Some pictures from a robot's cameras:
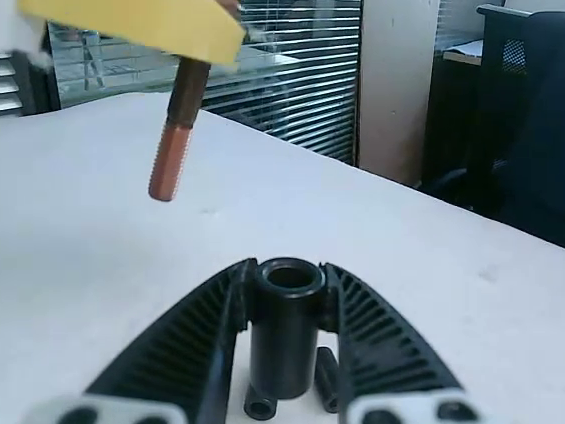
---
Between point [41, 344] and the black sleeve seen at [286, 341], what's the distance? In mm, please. 219mm
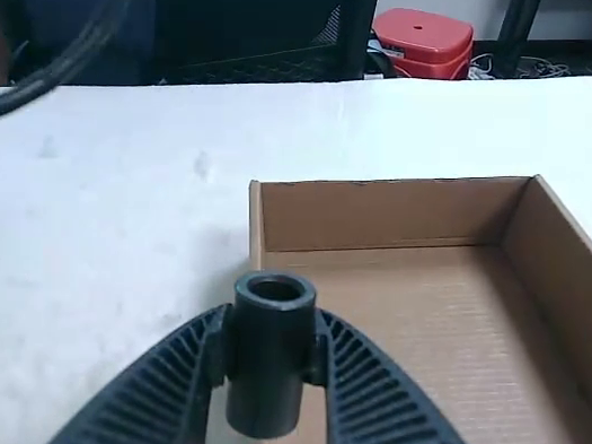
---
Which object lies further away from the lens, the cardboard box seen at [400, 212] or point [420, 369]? the cardboard box seen at [400, 212]
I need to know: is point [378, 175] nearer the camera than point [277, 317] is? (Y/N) N
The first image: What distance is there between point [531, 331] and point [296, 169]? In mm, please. 298mm
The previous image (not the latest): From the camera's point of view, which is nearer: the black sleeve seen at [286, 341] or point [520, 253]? the black sleeve seen at [286, 341]
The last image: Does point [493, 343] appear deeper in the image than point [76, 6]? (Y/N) N
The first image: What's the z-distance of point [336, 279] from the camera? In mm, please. 123mm
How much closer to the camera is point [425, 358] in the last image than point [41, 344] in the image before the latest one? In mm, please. 44mm
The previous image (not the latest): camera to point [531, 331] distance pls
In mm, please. 318mm
